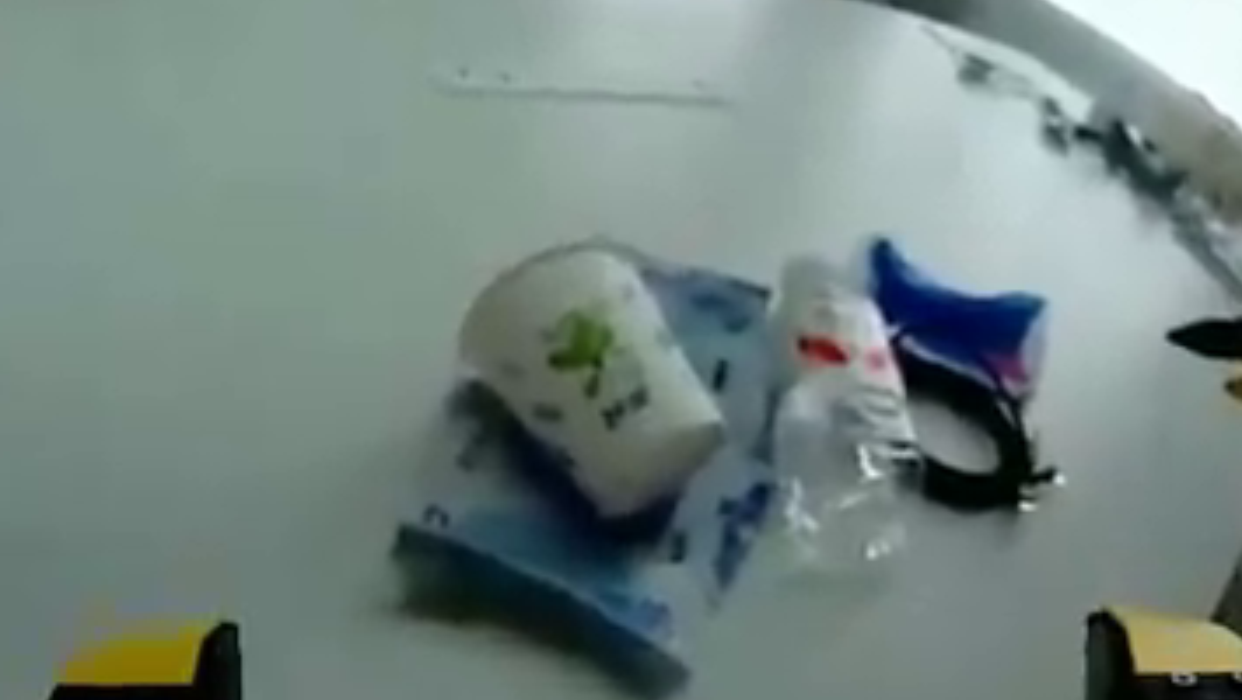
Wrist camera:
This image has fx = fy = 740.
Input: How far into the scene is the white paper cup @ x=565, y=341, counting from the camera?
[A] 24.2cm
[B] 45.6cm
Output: [A]
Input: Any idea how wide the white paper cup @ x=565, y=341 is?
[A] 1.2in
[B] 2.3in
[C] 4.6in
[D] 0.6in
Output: [B]
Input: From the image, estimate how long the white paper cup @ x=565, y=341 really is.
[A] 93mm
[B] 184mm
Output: [A]
